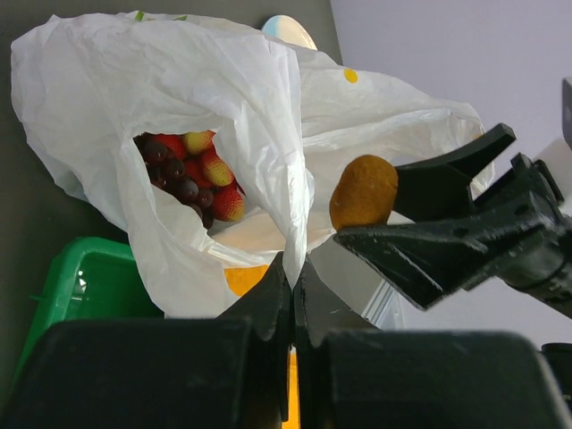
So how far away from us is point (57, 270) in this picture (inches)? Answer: About 9.8 inches.
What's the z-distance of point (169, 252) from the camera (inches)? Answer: About 7.5 inches from the camera.
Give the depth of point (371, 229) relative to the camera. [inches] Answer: I'd say 8.9 inches.
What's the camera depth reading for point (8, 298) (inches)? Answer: Maybe 10.3 inches.
